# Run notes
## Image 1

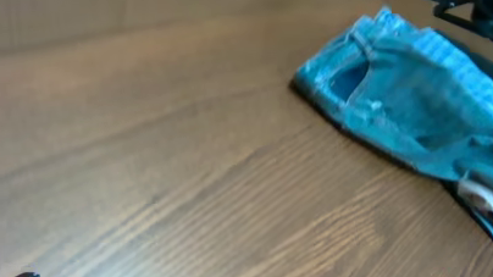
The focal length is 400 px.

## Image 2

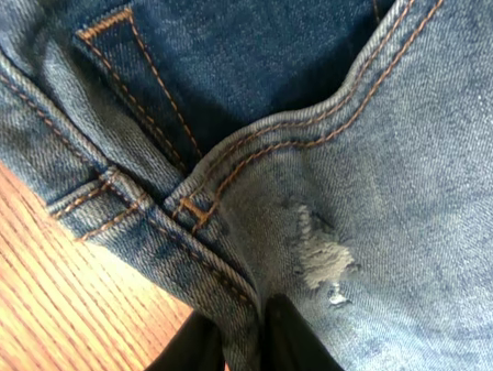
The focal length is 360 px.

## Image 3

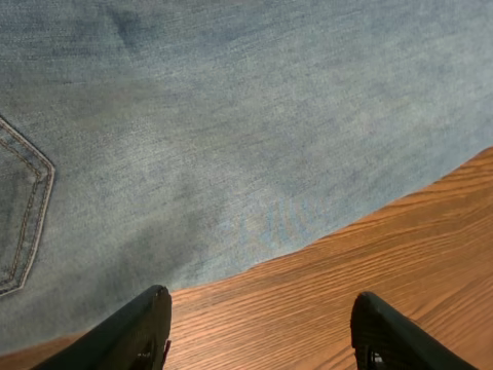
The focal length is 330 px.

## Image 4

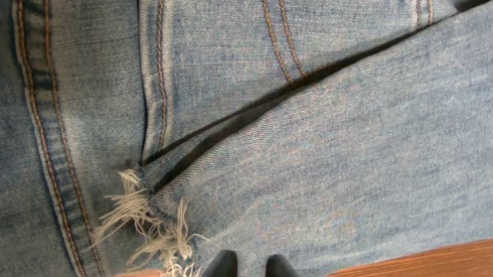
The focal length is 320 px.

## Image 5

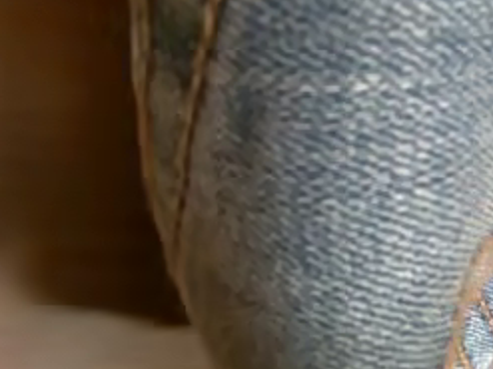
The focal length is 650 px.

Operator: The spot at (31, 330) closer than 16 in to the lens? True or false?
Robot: true
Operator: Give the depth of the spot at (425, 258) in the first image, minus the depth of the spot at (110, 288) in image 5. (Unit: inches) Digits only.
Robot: 12.9
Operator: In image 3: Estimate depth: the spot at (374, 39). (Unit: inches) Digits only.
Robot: 11.2
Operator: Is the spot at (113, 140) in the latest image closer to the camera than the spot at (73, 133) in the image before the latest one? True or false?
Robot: false
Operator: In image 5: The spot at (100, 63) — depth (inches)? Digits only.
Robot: 6.7
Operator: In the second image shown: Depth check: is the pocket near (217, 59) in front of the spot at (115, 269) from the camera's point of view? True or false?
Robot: true
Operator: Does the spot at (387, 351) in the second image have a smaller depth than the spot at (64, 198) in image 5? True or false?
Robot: true
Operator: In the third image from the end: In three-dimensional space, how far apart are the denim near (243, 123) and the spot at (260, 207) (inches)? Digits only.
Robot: 2.6
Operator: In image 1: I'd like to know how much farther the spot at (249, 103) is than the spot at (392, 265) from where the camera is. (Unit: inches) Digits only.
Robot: 3.4
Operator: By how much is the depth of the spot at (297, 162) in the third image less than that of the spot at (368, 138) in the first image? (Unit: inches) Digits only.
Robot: 12.8
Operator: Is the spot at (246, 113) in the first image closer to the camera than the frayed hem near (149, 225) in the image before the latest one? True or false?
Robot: false
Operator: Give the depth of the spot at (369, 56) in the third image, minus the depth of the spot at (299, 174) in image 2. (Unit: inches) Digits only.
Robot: 6.2
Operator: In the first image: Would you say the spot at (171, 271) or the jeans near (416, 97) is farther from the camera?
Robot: jeans near (416, 97)
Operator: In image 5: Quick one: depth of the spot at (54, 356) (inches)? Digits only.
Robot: 7.5
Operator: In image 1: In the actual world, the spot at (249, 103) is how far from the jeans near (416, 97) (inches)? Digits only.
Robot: 10.4
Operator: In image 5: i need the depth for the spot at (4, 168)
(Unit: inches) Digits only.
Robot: 6.6
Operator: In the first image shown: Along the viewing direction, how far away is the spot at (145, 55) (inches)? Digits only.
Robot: 22.1
